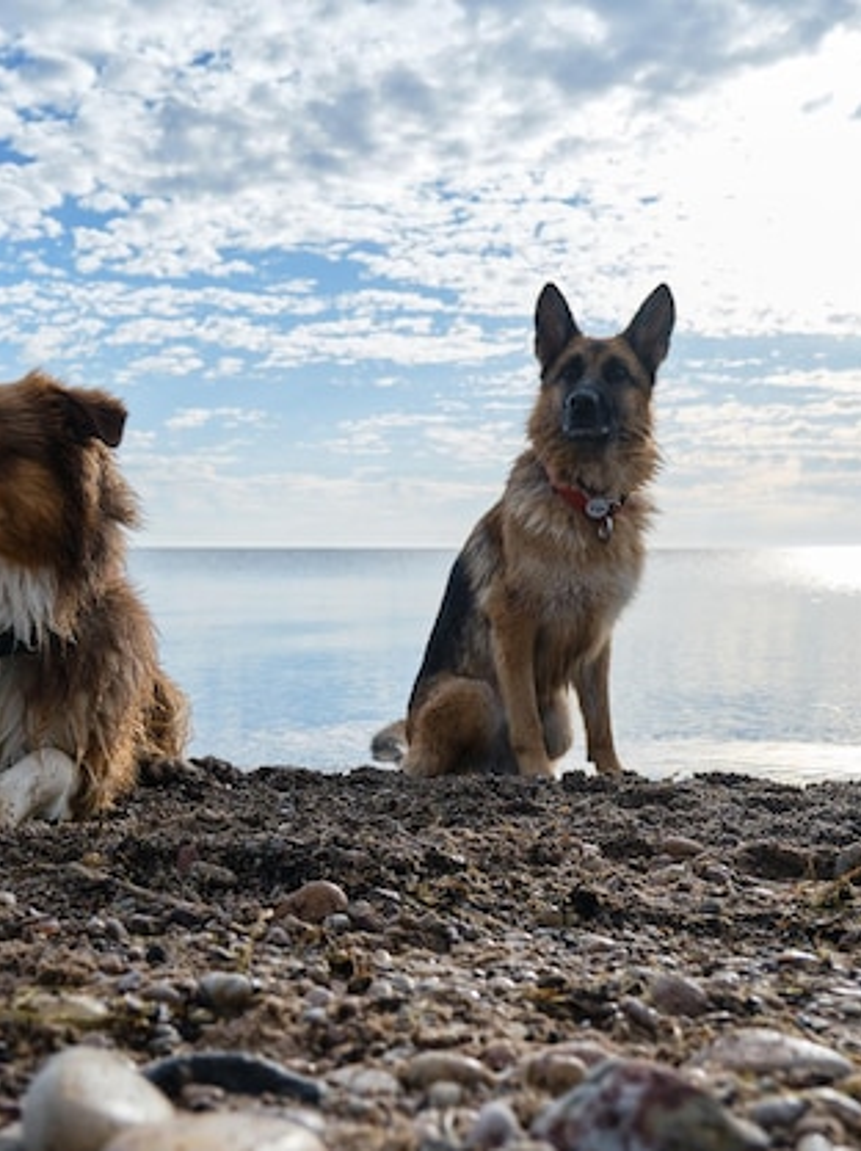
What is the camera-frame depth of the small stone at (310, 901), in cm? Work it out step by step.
Edge pixels: (283, 913), (342, 889)
Physical size across the line of sight ≈ 4.2 cm
Size in pixels = √((342 - 283)² + (913 - 889)²) = 64 px
Focal length ≈ 1290 px
Distance = focal length · physical size / size in pixels = 1290 · 4.2 / 64 = 84.7 cm
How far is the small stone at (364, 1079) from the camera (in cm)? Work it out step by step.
Edge pixels: (328, 1075), (400, 1086)
Physical size across the line of sight ≈ 3.1 cm
Size in pixels = √((400 - 328)² + (1086 - 1075)²) = 73 px
Distance = focal length · physical size / size in pixels = 1290 · 3.1 / 73 = 54.8 cm
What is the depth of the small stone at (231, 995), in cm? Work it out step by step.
Edge pixels: (195, 990), (258, 994)
Physical size across the line of sight ≈ 3.1 cm
Size in pixels = √((258 - 195)² + (994 - 990)²) = 63 px
Distance = focal length · physical size / size in pixels = 1290 · 3.1 / 63 = 63.5 cm
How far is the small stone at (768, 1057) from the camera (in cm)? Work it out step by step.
Edge pixels: (708, 1049), (854, 1067)
Physical size across the line of sight ≈ 6.6 cm
Size in pixels = √((854 - 708)² + (1067 - 1049)²) = 147 px
Distance = focal length · physical size / size in pixels = 1290 · 6.6 / 147 = 57.9 cm
